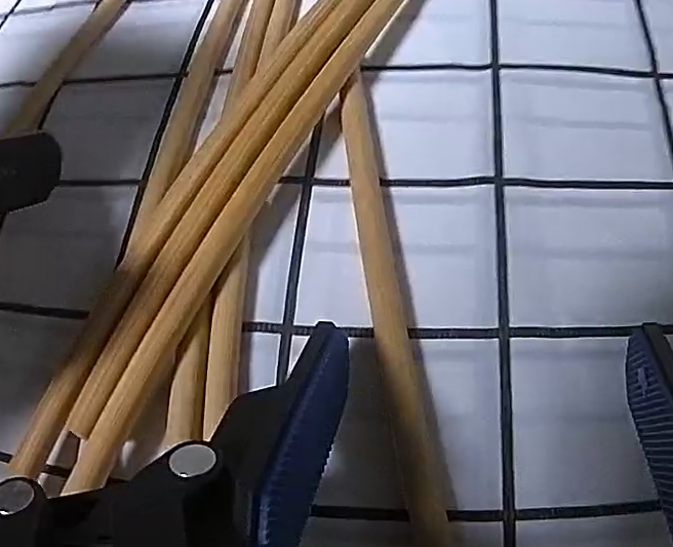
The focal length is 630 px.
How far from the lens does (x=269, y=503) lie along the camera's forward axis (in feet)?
0.260

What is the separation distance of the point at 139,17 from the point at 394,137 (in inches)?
4.32

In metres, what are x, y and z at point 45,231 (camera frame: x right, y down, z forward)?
(-0.084, -0.009, 0.166)

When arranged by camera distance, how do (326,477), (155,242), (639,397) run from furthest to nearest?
(155,242), (326,477), (639,397)

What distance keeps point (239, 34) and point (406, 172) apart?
7.8cm

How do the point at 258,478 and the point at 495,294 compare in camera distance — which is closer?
the point at 258,478

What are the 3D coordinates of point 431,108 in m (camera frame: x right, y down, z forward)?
(0.025, -0.044, 0.163)

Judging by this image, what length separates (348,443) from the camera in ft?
0.421

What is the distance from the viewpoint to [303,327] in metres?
0.141

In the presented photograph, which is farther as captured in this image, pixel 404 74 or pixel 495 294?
pixel 404 74

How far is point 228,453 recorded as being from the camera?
88mm

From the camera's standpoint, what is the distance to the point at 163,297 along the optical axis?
143mm

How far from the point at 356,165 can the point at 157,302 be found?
0.058 metres

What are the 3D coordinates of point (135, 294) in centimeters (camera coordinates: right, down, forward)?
(-4.8, 0.6, 14.4)

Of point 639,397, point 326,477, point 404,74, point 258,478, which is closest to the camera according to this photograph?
point 258,478

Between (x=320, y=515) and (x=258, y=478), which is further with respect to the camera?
(x=320, y=515)

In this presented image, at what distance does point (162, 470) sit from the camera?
8.2 centimetres

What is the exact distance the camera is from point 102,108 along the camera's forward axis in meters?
0.184

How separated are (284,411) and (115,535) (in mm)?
34

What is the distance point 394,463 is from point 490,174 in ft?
0.241

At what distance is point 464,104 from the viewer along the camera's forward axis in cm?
16.2

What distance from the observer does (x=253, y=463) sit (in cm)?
8.5
